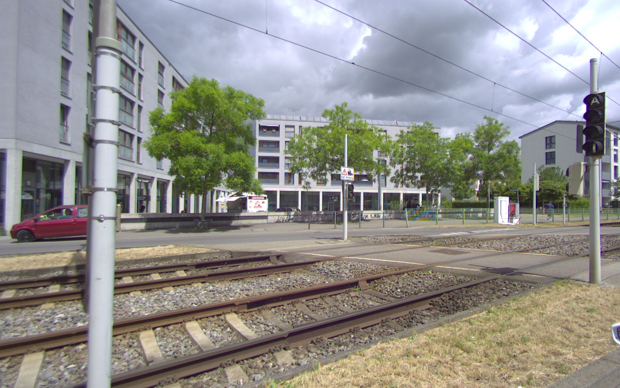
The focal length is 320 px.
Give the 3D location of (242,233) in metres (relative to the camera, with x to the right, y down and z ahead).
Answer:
(-3.24, 1.80, 15.46)

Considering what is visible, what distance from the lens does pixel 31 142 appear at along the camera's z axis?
1771 centimetres

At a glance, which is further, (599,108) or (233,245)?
(233,245)

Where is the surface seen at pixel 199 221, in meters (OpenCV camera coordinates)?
(-6.07, 1.48, 17.86)

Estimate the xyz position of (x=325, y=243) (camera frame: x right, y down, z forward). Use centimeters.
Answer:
(55, 165, 1132)

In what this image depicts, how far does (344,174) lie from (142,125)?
82.4ft

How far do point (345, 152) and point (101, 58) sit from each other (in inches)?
709

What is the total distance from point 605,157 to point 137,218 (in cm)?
7002

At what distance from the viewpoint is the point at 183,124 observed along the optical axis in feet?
54.9

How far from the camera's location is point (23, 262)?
778 centimetres

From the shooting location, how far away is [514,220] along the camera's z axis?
2368 centimetres

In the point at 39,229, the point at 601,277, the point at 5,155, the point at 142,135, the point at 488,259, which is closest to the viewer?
the point at 601,277

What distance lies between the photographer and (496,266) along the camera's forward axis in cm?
713

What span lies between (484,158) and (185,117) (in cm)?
2350

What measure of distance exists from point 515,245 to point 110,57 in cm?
1223

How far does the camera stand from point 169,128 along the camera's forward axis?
17.7 metres

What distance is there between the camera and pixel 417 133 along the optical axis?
26.3 m

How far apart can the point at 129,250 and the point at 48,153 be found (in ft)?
47.2

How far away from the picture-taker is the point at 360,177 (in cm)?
6197

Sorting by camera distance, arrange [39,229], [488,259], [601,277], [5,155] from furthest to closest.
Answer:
[5,155] > [39,229] > [488,259] > [601,277]

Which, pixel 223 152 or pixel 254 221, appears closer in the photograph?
pixel 223 152

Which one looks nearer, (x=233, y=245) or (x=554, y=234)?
(x=233, y=245)

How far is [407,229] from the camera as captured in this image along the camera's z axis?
16.6 m
